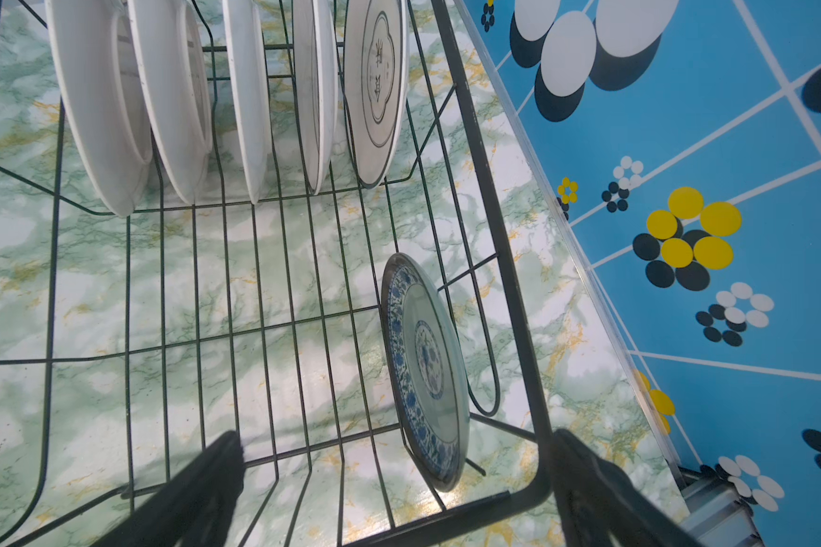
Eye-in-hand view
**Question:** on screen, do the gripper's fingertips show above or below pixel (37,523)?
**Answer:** In the picture, the gripper's fingertips are above pixel (37,523).

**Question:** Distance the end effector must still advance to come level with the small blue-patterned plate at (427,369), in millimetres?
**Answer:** Along the gripper's pointing direction, the small blue-patterned plate at (427,369) lies ahead of the fingertips by 99 mm.

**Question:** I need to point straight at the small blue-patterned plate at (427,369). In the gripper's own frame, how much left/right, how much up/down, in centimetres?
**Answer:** The in-plane displacement from the gripper axis to the small blue-patterned plate at (427,369) amounts to 2.5 cm to the right and 6.2 cm down.

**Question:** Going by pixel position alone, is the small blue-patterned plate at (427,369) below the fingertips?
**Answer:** No.

